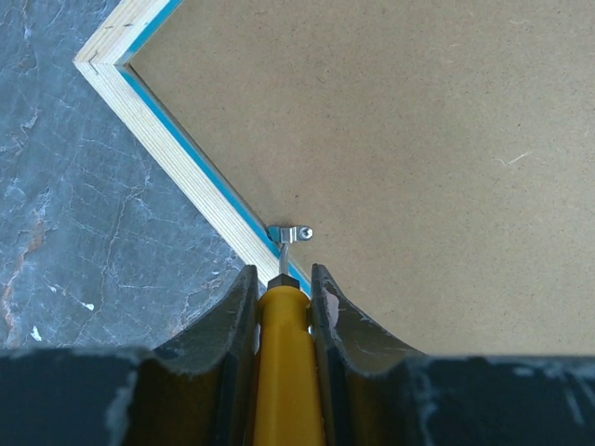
depth to the surface at 524,196:
17.3 cm
the surface at 491,80/the surface at 495,416 farther from lens:
the surface at 491,80
nearer of the surface at 15,209 and the surface at 594,163:
the surface at 594,163
